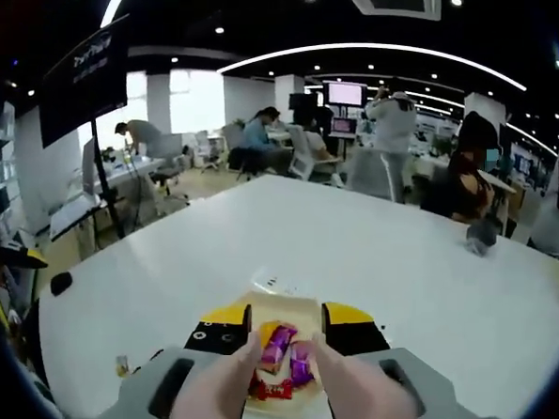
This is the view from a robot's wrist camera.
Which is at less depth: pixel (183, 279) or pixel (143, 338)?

pixel (143, 338)

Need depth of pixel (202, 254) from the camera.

18.1 inches

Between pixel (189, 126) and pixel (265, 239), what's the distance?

198.8 inches

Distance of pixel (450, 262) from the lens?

14.6 inches

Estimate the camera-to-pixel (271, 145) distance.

92.2 inches

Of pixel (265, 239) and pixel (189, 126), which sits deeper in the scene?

pixel (189, 126)

